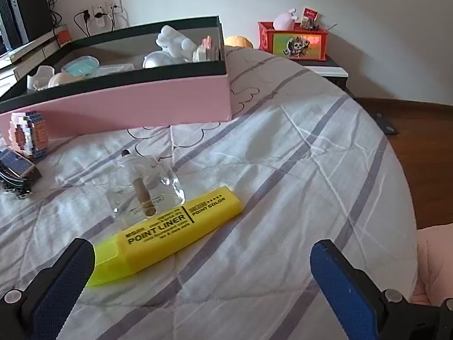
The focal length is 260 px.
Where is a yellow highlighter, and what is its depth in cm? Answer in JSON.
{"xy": [159, 236], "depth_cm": 13.5}
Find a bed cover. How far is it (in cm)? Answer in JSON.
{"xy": [225, 333], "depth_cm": 10.2}
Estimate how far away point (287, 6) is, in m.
1.141
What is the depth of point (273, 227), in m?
0.143
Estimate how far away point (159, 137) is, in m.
0.224
